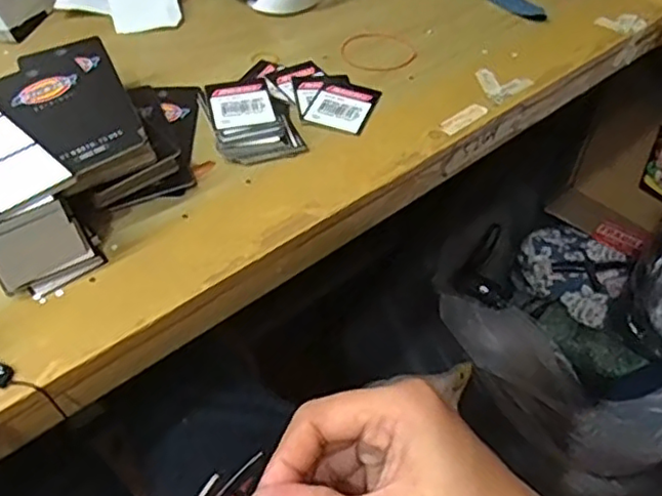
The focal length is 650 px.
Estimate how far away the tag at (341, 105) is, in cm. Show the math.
Opposite edges: (302, 119), (381, 93)
Real span ≈ 5.2 cm
Span in pixels = √((381 - 302)² + (119 - 93)²) = 83 px
Depth = focal length × real span / span in pixels = 650 × 5.2 / 83 = 40.7 cm
